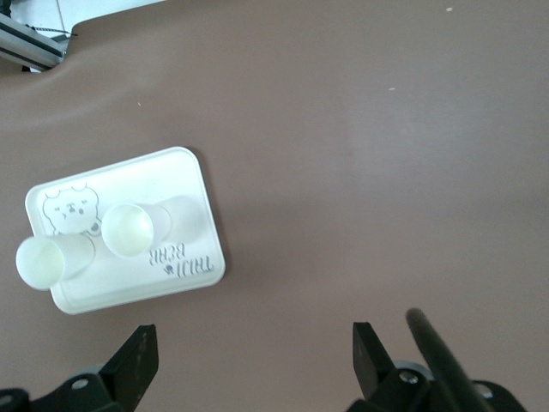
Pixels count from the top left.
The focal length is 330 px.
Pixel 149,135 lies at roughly 52.0cm from the camera.
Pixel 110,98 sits 52.1cm from the camera.
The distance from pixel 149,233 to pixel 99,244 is 14.9cm.
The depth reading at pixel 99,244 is 54.6cm.
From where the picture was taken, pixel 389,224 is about 49.1cm away.
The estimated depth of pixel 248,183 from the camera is 51.0cm.
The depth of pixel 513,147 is 46.0cm.
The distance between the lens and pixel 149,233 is 45.8cm.
